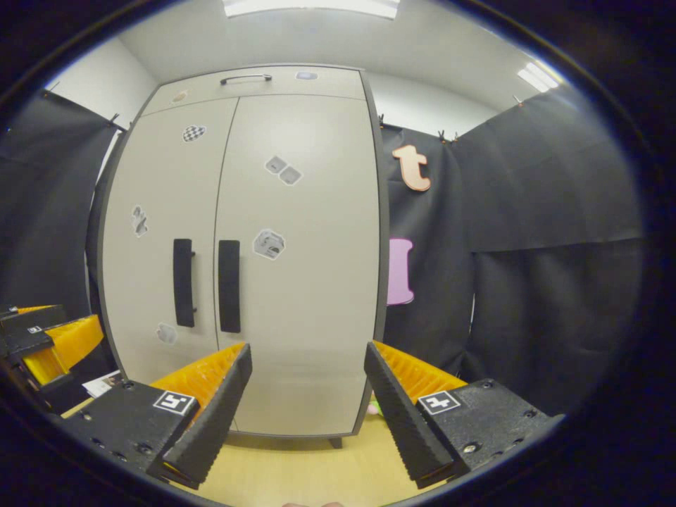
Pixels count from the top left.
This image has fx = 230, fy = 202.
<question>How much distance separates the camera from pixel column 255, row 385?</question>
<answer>approximately 30.2 centimeters</answer>
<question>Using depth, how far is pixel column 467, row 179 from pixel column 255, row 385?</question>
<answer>approximately 133.3 centimeters</answer>
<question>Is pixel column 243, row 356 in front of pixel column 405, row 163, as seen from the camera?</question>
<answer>yes</answer>
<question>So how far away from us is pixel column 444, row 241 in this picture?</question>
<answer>approximately 99.3 centimeters</answer>
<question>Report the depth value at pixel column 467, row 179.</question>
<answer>approximately 102.9 centimeters</answer>
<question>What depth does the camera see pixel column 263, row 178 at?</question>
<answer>approximately 31.4 centimeters</answer>
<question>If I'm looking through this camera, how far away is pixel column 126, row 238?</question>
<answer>approximately 26.2 centimeters</answer>
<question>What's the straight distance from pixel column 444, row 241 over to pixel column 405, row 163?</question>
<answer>approximately 46.5 centimeters</answer>
